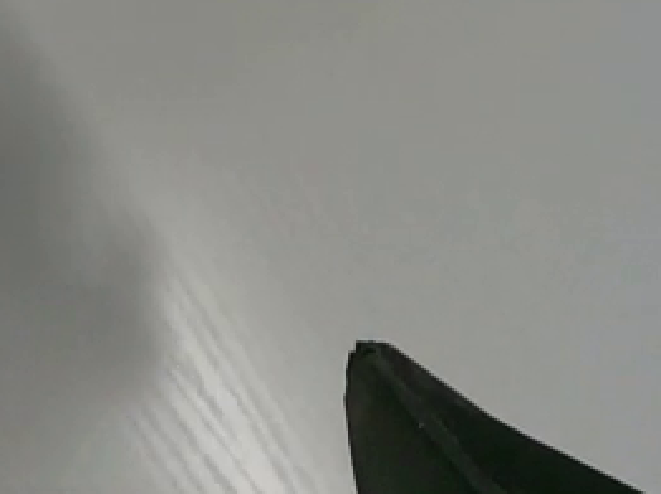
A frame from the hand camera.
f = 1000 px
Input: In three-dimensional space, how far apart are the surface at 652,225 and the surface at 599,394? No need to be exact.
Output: The vector from the surface at 652,225 to the surface at 599,394 has a length of 6 centimetres.
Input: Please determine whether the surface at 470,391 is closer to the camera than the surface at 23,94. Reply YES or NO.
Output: NO.
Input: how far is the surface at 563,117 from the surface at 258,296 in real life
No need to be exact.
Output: The vector from the surface at 258,296 to the surface at 563,117 has a length of 12 centimetres.
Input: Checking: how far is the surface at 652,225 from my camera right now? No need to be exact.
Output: From where the picture was taken, the surface at 652,225 is about 35 centimetres away.
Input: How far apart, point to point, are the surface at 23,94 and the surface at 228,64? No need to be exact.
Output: The straight-line distance between the surface at 23,94 and the surface at 228,64 is 6 centimetres.
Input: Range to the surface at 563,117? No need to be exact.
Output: Looking through the camera, the surface at 563,117 is about 34 centimetres away.
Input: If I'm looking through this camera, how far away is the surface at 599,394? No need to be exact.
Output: The camera sees the surface at 599,394 at a depth of 34 centimetres.
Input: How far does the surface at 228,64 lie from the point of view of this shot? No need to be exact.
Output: The surface at 228,64 has a depth from the camera of 30 centimetres.
